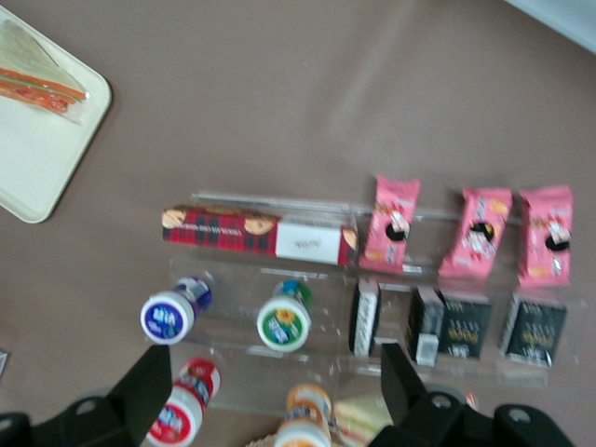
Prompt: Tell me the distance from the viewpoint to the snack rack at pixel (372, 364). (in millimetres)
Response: 441 mm

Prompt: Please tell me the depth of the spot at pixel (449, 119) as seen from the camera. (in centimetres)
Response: 49.1 cm

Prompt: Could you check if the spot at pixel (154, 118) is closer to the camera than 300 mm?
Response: no

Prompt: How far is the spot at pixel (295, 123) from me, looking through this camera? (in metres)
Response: 0.514 m

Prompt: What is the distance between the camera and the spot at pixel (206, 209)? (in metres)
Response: 0.466 m

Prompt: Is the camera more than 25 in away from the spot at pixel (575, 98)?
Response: no

